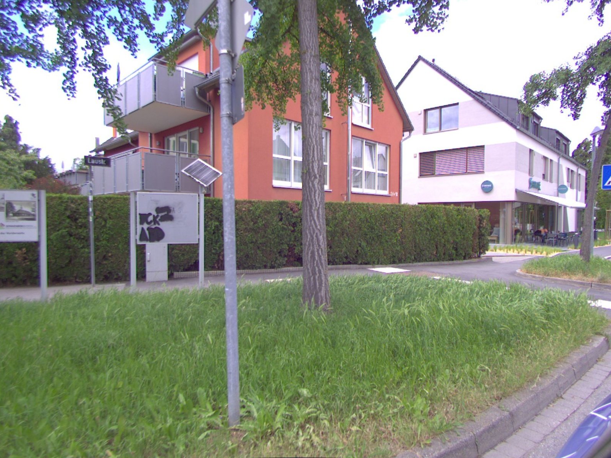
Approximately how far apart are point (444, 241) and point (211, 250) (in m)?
7.38

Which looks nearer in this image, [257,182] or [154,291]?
[154,291]

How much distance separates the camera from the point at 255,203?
31.8 ft

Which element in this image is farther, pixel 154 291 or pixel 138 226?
pixel 154 291

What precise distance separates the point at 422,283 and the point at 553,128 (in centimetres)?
3771

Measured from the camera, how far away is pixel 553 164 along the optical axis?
30819 mm

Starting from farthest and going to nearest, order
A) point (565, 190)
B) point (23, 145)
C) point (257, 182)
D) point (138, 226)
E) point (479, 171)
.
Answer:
1. point (23, 145)
2. point (565, 190)
3. point (479, 171)
4. point (257, 182)
5. point (138, 226)

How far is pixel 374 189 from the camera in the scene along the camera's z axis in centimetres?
1686

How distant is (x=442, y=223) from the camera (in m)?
12.2

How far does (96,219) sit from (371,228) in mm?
7082

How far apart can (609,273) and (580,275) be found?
567 millimetres

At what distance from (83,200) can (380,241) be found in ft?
25.3

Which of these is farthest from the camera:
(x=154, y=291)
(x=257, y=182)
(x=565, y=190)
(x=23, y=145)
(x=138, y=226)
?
(x=23, y=145)

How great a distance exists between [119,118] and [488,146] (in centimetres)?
2424

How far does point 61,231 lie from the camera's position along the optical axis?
26.6ft

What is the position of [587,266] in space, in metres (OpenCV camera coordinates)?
(7.27, 0.94, 9.92)

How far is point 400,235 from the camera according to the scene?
11.4 metres

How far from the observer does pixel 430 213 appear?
11.9 meters

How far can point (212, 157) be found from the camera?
13027mm

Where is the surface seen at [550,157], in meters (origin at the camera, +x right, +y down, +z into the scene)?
(18.97, -5.30, 29.65)

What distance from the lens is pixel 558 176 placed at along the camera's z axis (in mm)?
31592

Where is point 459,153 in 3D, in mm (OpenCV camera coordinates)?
(10395, -4909, 25686)

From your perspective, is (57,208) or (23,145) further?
(23,145)
